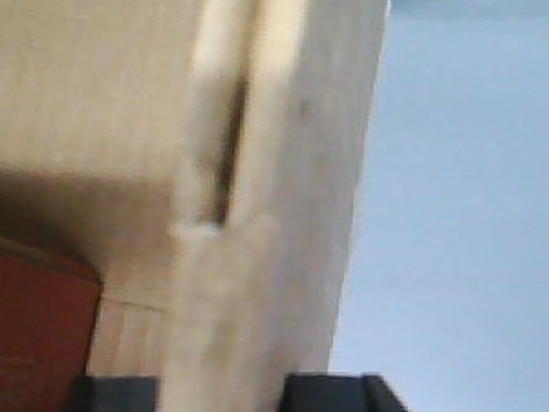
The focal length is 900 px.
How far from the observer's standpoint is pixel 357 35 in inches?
5.80

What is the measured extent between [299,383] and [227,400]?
0.076ft

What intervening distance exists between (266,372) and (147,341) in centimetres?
19.8

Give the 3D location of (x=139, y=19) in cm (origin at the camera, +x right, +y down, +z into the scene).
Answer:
(-4.4, -6.1, 29.2)

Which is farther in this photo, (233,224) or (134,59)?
(134,59)

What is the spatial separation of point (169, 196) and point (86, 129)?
3.4 cm

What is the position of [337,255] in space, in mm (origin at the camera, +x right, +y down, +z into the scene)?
(12, 9, 168)

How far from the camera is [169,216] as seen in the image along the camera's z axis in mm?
289

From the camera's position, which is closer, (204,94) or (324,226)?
(204,94)

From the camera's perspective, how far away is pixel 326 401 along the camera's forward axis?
0.10 m

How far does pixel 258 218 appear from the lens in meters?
0.08

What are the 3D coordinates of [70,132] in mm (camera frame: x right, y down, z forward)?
(-64, -23, 281)

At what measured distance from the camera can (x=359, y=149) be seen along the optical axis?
0.20 m

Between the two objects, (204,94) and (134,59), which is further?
(134,59)

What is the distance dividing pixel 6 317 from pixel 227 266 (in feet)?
0.46

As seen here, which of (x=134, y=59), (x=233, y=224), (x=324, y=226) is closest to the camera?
(x=233, y=224)

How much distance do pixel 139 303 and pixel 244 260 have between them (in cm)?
20.9

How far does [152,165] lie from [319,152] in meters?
0.17

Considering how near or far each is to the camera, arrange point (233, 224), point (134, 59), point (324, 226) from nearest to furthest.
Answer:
point (233, 224), point (324, 226), point (134, 59)

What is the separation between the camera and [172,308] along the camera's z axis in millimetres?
81

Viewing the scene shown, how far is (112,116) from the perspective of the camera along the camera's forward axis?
282mm

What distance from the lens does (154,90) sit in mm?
285

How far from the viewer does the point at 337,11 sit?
11.3cm
